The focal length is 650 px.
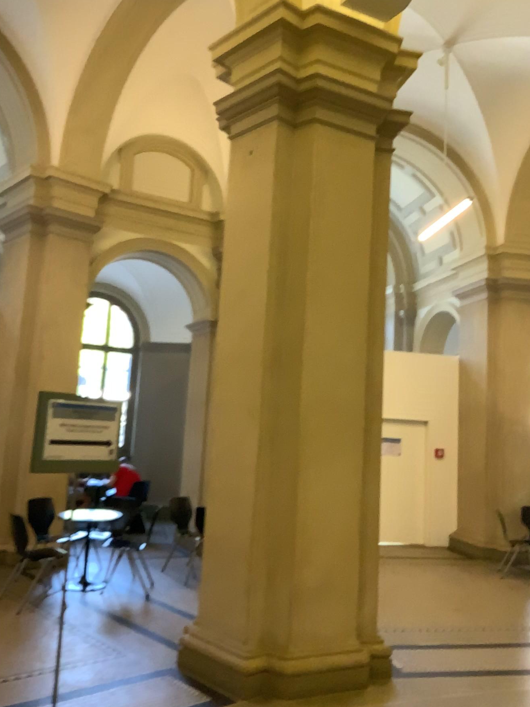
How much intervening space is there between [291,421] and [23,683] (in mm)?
2375

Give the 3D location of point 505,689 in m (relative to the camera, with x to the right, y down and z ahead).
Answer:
(1.67, 2.33, 4.57)

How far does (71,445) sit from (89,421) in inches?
5.9

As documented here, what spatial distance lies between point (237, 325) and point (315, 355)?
61cm

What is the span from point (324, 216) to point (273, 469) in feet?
6.07

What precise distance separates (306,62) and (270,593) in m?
3.80

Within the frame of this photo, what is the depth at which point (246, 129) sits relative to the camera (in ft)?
15.7

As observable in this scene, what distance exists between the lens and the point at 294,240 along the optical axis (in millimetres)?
4627

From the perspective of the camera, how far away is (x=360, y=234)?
4849 millimetres

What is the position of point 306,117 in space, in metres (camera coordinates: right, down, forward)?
(0.31, -1.74, 4.72)

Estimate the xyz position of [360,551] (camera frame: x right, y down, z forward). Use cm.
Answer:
(70, 145, 480)

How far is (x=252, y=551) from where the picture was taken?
445cm

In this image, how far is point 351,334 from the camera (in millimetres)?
4805

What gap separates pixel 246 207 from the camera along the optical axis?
15.6 feet

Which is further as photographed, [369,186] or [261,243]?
[369,186]

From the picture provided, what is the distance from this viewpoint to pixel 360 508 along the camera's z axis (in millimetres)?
4846

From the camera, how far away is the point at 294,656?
4310 millimetres

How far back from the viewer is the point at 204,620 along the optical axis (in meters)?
4.48

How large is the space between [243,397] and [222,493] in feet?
2.26

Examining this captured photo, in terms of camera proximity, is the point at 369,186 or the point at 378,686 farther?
the point at 369,186
